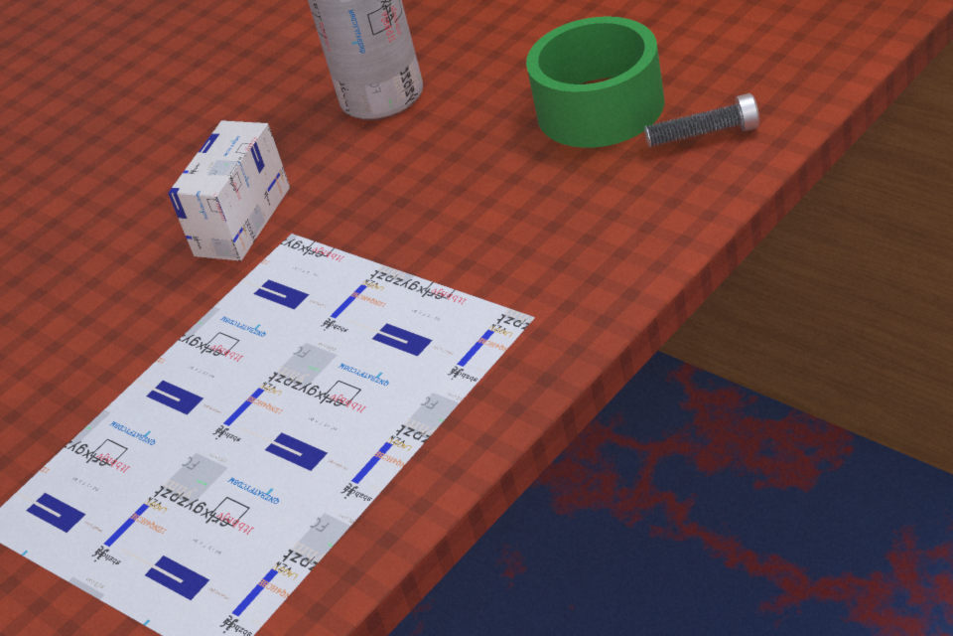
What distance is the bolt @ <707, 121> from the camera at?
1064 mm.
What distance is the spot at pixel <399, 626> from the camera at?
1708 mm.
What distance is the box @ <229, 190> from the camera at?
1054 mm.
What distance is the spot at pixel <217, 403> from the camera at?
975 mm.
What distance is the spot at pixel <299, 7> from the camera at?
1321 mm.
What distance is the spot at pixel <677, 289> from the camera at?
970 mm.
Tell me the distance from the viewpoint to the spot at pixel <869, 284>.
1610 mm.
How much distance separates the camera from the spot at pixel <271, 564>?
868 mm.
